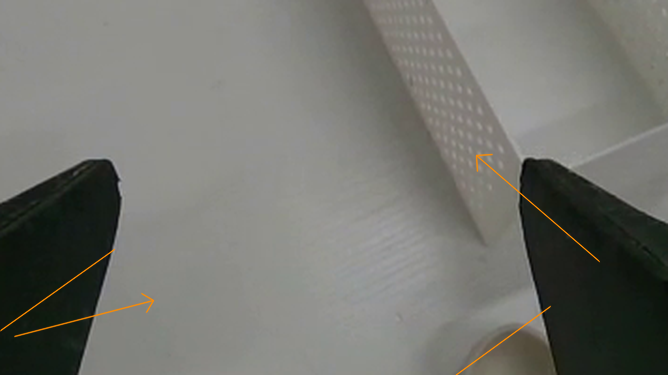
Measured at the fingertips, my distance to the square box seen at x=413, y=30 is one hundred ninety-nine millimetres.
